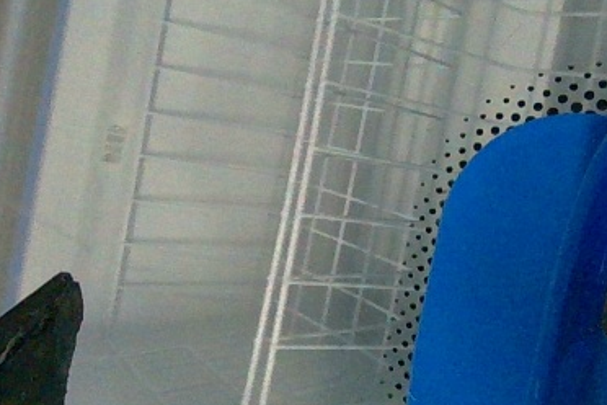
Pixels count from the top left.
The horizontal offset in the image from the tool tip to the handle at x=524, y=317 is 0.032m to the right.
